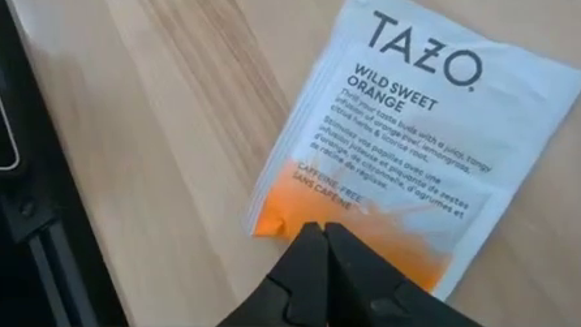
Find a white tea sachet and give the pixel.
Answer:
(420, 138)

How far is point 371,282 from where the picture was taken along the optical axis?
0.07 m

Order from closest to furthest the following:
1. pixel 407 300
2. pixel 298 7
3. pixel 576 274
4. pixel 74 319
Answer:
pixel 407 300 → pixel 576 274 → pixel 298 7 → pixel 74 319

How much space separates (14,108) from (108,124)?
1.58 inches

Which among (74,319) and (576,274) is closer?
(576,274)

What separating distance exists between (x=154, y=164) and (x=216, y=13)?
0.187ft

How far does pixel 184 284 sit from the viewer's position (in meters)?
0.14

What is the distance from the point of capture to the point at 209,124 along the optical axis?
14.4 centimetres

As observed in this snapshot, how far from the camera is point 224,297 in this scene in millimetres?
138

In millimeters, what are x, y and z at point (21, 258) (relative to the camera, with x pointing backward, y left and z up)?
(-166, 108, -38)

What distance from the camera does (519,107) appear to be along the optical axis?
110 mm

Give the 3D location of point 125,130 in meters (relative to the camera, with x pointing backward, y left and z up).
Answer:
(-0.157, 0.061, 0.012)

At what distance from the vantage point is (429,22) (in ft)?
0.39

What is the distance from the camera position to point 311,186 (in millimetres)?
123

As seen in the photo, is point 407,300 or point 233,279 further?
point 233,279

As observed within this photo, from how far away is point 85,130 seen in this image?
164mm

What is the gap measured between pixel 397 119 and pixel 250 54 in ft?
0.17

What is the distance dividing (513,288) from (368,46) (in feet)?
0.25
